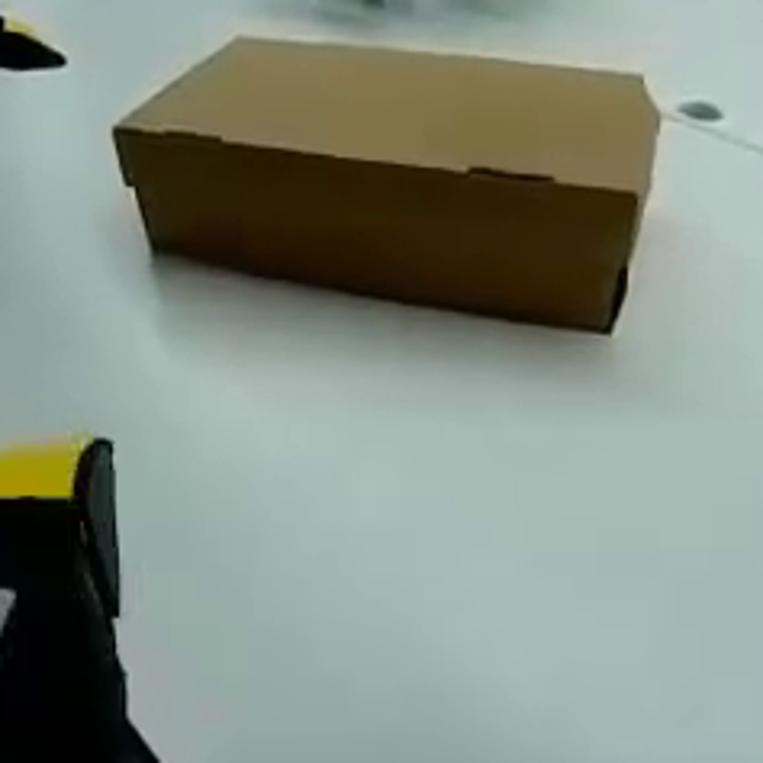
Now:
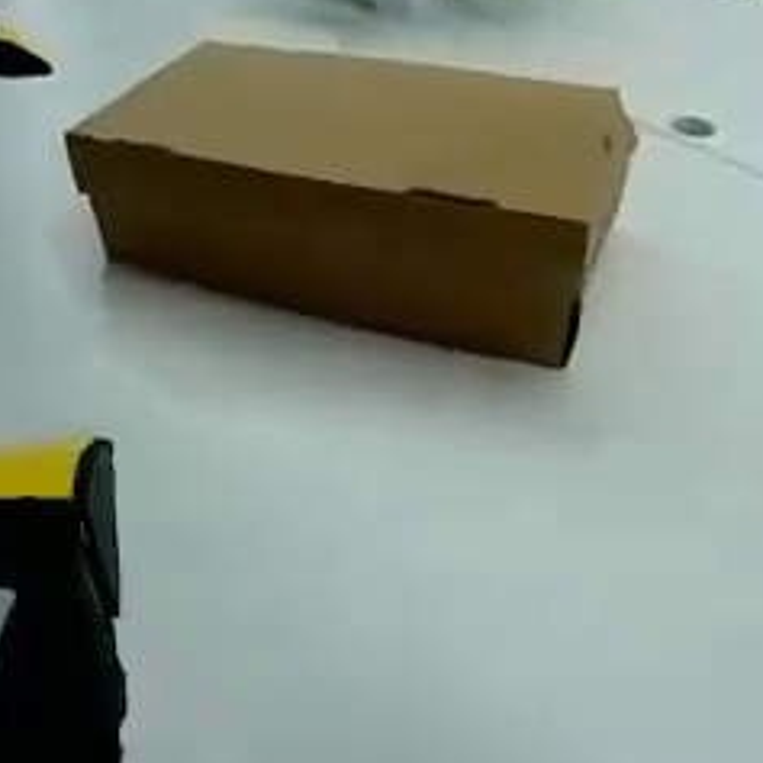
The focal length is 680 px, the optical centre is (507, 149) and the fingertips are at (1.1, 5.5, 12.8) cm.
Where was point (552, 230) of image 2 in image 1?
[606, 202]
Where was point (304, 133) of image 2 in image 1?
[356, 120]
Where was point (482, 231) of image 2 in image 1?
[536, 206]
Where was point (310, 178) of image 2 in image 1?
[374, 161]
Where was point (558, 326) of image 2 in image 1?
[606, 295]
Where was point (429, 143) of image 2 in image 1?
[474, 126]
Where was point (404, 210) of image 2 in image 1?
[459, 189]
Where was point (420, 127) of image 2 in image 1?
[463, 112]
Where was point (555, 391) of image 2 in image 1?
[603, 357]
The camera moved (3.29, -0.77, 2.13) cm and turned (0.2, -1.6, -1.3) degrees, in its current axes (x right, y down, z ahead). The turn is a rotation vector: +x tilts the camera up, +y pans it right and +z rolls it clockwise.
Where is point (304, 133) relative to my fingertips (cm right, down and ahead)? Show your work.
In image 1: (356, 120)
Lens distortion: small
With the camera's turn undone = (356, 120) rotated by (-0.2, 1.6, 1.3) degrees = (376, 119)
Disparity in x = 376 - 304 = 72 px
Pixels from centre = 376 - 507 = -131 px
Depth = (focal length * move right - pixels from centre * move ahead) / disparity = (680 * 3.29 - (-131) * 2.13) / 72 = (2237.2 - (-279.03)) / 72 = 2516.23 / 72 = 34.9 cm
Right of the camera: about -10.8 cm
Down from the camera: about -0.9 cm
From the fingertips = (right, down, depth) - fingertips = (-10.8, -0.9, 34.9) - (1.1, 5.5, 12.8) = (-11.9, -6.4, 22.1) cm
Between the fingers? no
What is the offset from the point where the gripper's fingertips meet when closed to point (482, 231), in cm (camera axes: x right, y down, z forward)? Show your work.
In image 1: (536, 206)
Lens distortion: small
With the camera's turn undone = (536, 206) rotated by (-0.2, 1.6, 1.3) degrees = (554, 209)
Disparity in x = 554 - 482 = 72 px
Pixels from centre = 554 - 507 = 47 px
Depth = (focal length * move right - pixels from centre * move ahead) / disparity = (680 * 3.29 - 47 * 2.13) / 72 = (2237.2 - 100.11) / 72 = 2137.09 / 72 = 29.7 cm
Right of the camera = (x - centre x) * depth / focal length = (482 - 507) * 29.7 / 680 = -1.1 cm
Down from the camera = (y - centre y) * depth / focal length = (231 - 149) * 29.7 / 680 = 3.6 cm
From the fingertips = (right, down, depth) - fingertips = (-1.1, 3.6, 29.7) - (1.1, 5.5, 12.8) = (-2.2, -1.9, 16.9) cm
Between the fingers? no
